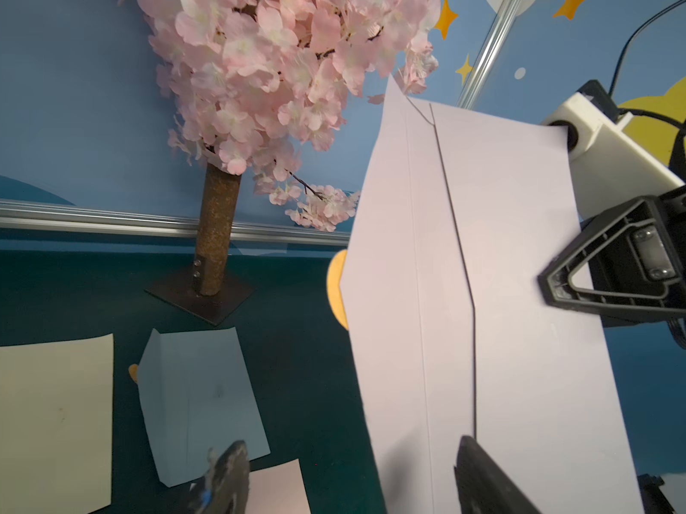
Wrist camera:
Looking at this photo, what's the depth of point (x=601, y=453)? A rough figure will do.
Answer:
5 inches
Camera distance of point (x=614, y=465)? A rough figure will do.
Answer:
5 inches
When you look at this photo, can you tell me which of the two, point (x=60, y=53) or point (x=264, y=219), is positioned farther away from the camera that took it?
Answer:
point (x=264, y=219)
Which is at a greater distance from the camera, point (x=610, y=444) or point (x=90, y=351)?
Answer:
point (x=90, y=351)
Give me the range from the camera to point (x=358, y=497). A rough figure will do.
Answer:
13 inches
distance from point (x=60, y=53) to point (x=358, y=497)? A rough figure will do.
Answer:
26 inches
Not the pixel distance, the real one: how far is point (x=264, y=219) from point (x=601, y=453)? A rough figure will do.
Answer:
25 inches
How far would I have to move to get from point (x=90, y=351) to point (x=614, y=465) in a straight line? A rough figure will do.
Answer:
20 inches
